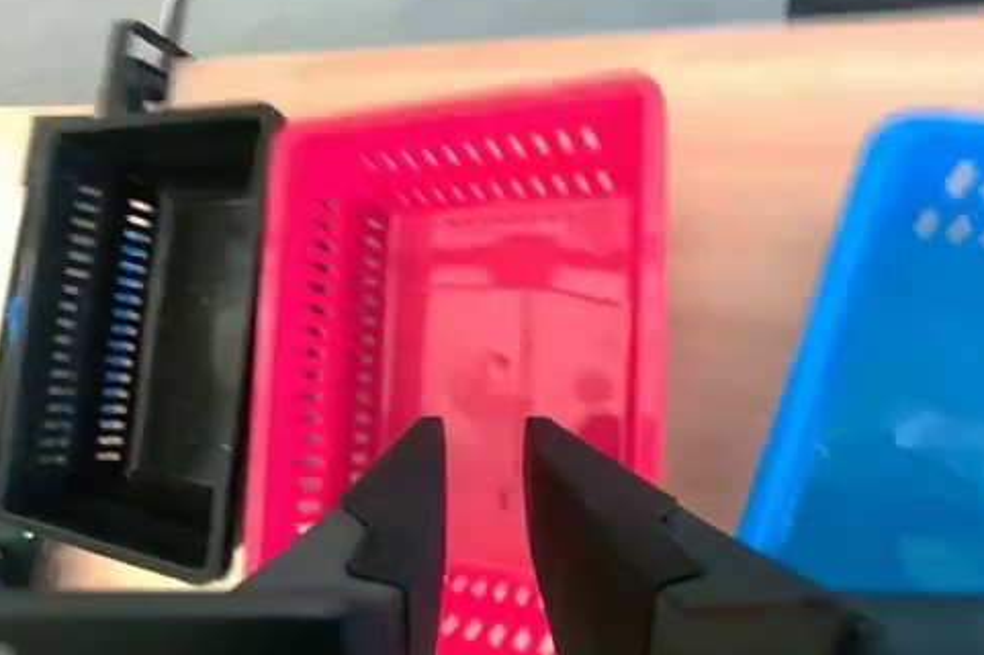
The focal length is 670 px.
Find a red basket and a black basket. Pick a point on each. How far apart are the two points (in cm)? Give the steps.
Red basket: pixel (465, 303), depth ≈ 22.3 cm
Black basket: pixel (142, 236), depth ≈ 29.1 cm
Gap across the image ≈ 14.1 cm
Depth gap = 29.1 - 22.3 = 6.8 cm
Total distance = √(gap across the image² + depth gap²) = √(14.1² + 6.8²) = 15.7 cm
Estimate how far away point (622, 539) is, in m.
0.069
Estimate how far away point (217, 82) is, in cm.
30.7
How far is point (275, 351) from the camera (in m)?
0.192
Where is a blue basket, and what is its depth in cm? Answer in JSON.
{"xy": [915, 494], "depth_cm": 17.7}
